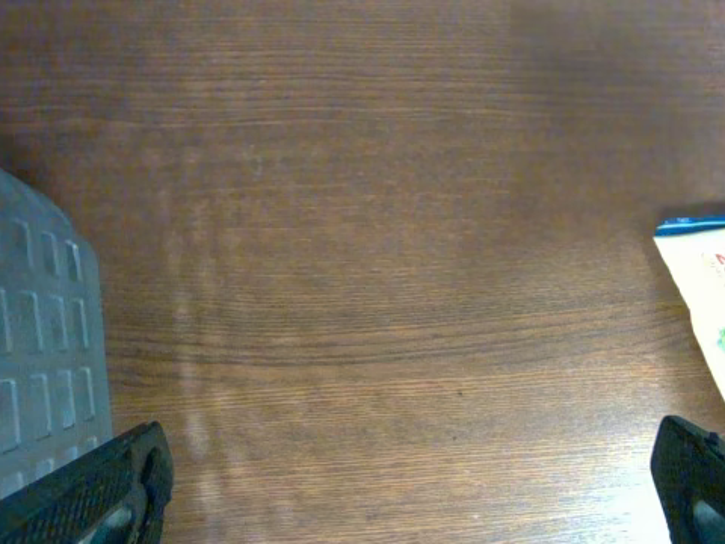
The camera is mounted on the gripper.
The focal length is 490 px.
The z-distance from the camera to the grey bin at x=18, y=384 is eight inches.
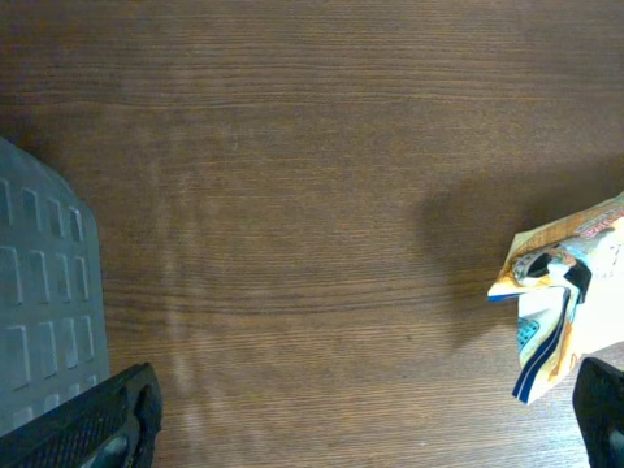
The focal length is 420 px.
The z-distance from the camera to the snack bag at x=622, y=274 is twelve inches.
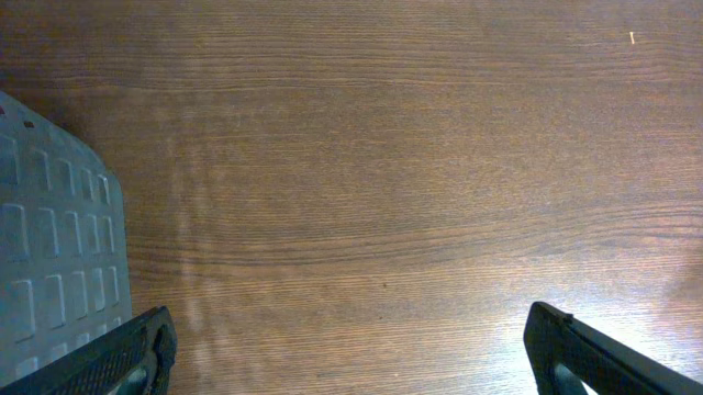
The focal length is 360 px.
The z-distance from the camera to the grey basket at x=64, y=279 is eight inches.
